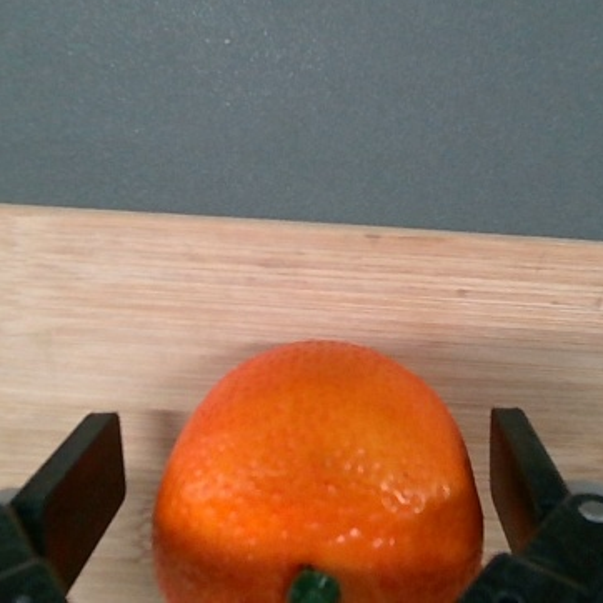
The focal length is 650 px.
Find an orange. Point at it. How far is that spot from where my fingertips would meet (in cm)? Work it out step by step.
Where the fingertips would meet: at (309, 454), depth ≈ 16.4 cm
Orange: at (317, 482), depth ≈ 11.6 cm
Forward = object depth - fingertip depth = 11.6 - 16.4 = -4.8 cm
Right of the fingertips ≈ 0.4 cm
Down from the fingertips ≈ -1.3 cm
Straight-line distance = sqrt(forward^2 + right^2 + down^2) = sqrt((-4.8)^2 + 0.4^2 + (-1.3)^2) = 5.0 cm
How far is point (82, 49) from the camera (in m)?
0.182
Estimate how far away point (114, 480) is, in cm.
14.6
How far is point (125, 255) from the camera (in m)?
0.170
